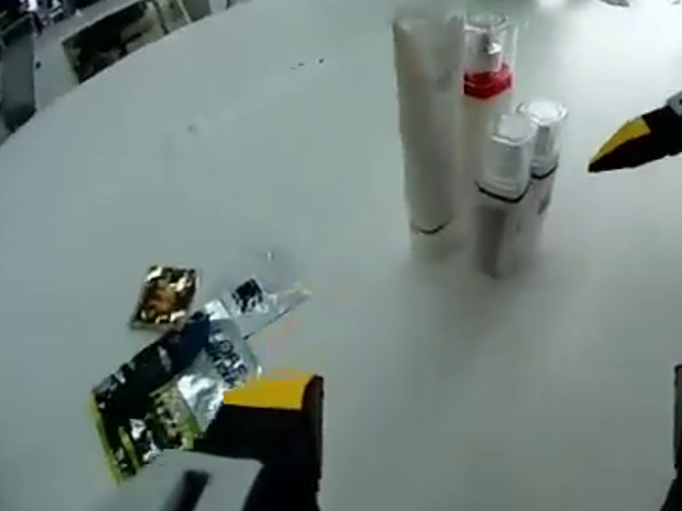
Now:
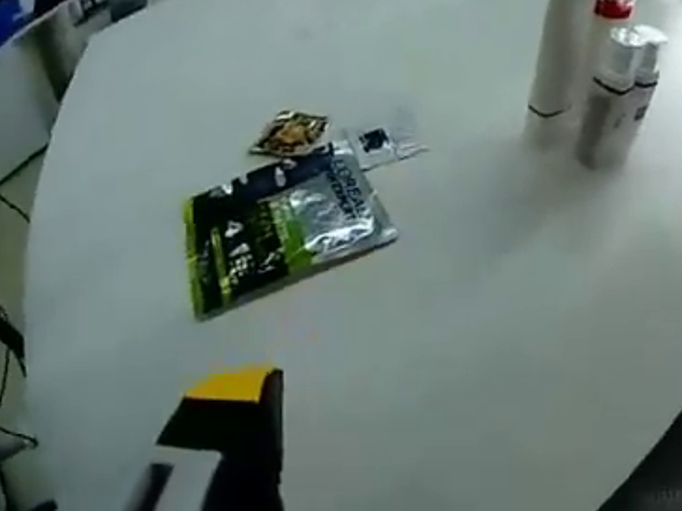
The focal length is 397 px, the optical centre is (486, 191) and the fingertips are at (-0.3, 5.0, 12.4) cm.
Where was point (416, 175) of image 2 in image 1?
[301, 333]
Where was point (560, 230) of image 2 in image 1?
[480, 360]
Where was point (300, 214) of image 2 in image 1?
[194, 406]
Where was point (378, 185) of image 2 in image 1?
[262, 357]
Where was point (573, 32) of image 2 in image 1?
[440, 134]
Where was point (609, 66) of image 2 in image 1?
[495, 171]
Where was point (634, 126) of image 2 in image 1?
[539, 219]
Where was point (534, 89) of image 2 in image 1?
[410, 204]
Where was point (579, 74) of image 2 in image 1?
[459, 175]
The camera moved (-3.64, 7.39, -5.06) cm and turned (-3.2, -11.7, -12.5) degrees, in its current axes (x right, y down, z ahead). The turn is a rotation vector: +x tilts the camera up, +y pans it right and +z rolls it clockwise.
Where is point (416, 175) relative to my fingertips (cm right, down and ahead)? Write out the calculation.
Match in image 1: (301, 333)
Lens distortion: too large to triangulate
Depth by eye ≈ 31.8 cm
Right of the camera = (x − centre x) × depth / focal length = (416 − 486) × 31.8 / 397 = -5.6 cm
Down from the camera = (y − centre y) × depth / focal length = (175 − 191) × 31.8 / 397 = -1.3 cm
From the fingertips = (right, down, depth) − fingertips = (-5.6, -1.3, 31.8) − (-0.3, 5.0, 12.4) = (-5.3, -6.3, 19.4) cm
If I closed now, would that point be between the fingertips? no
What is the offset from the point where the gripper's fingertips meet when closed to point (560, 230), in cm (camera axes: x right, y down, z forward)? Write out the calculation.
Match in image 1: (480, 360)
Lens distortion: too large to triangulate
Depth by eye ≈ 29.4 cm
Right of the camera = (x − centre x) × depth / focal length = (560 − 486) × 29.4 / 397 = 5.5 cm
Down from the camera = (y − centre y) × depth / focal length = (230 − 191) × 29.4 / 397 = 2.9 cm
From the fingertips = (right, down, depth) − fingertips = (5.5, 2.9, 29.4) − (-0.3, 5.0, 12.4) = (5.8, -2.1, 17.0) cm
If I closed now, would that point be between the fingertips? no
